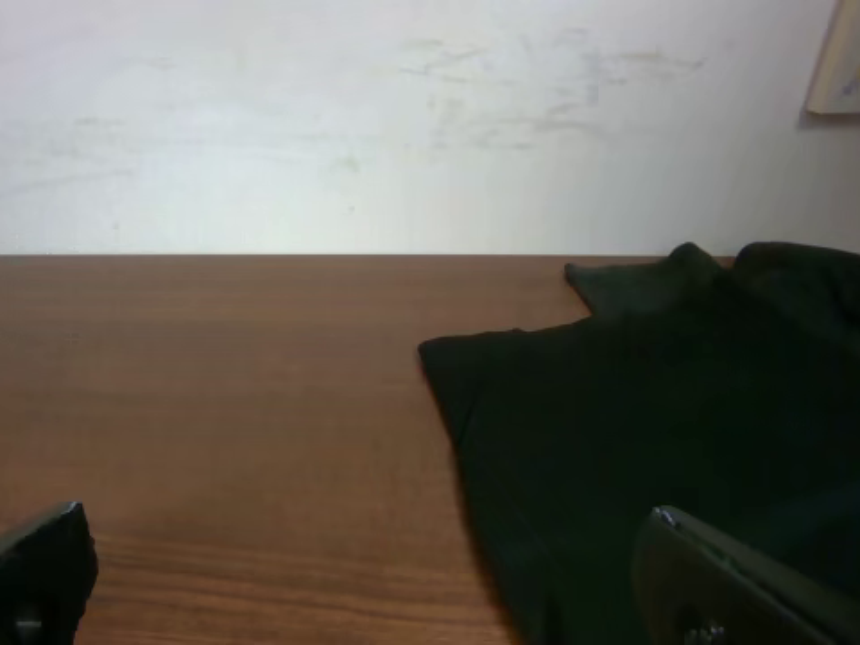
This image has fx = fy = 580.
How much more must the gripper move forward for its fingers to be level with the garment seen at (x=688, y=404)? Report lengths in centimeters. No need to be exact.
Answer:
The garment seen at (x=688, y=404) is 26 cm ahead.
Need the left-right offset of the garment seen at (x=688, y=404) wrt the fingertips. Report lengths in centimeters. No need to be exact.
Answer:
22 cm right, approximately.
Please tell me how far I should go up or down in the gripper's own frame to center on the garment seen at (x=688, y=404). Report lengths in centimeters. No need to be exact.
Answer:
It's 14 cm down.
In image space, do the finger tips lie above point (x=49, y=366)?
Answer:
No.
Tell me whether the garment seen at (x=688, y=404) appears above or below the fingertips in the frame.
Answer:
In the frame, the garment seen at (x=688, y=404) is above the fingertips.
